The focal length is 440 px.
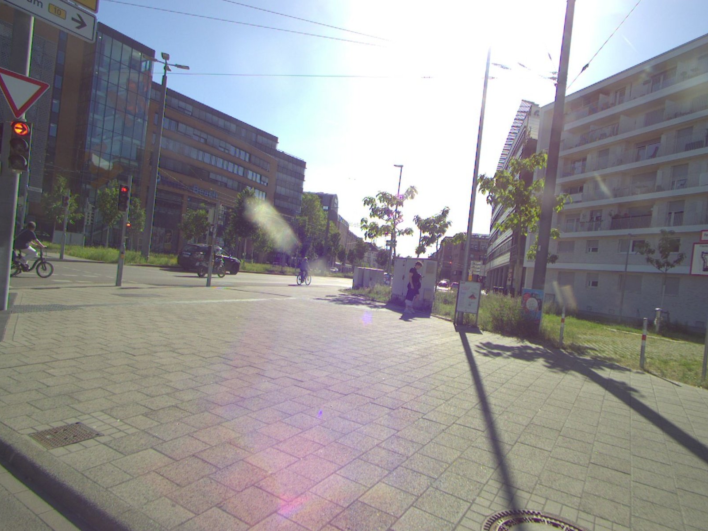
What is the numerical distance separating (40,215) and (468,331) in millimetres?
67126

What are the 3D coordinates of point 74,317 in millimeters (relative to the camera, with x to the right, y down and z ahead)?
(-4949, 885, 7907)

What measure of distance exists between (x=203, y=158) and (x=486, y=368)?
81997 mm

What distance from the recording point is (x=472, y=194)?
12.8 metres

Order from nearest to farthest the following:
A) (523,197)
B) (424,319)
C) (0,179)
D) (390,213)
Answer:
(424,319) < (523,197) < (390,213) < (0,179)

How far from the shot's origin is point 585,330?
15692mm

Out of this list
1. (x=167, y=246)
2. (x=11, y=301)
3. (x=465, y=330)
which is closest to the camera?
(x=11, y=301)

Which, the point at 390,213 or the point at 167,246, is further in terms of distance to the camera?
the point at 167,246

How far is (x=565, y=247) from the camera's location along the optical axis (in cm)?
4373

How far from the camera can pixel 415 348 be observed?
803 cm

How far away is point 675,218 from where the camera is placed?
107ft

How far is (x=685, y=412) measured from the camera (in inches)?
208

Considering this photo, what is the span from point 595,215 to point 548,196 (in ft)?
112

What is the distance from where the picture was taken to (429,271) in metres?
16.3

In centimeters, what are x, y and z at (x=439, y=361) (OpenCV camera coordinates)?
(139, 150, 701)

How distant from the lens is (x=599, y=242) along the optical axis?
130 ft

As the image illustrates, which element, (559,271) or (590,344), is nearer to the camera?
(590,344)

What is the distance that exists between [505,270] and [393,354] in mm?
58174

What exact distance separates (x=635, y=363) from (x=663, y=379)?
3.46 ft

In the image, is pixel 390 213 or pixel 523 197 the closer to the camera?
pixel 523 197

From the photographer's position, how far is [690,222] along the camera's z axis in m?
32.0

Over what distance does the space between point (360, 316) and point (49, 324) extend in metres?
7.27

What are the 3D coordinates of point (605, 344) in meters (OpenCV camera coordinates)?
(6.92, 2.10, 11.73)
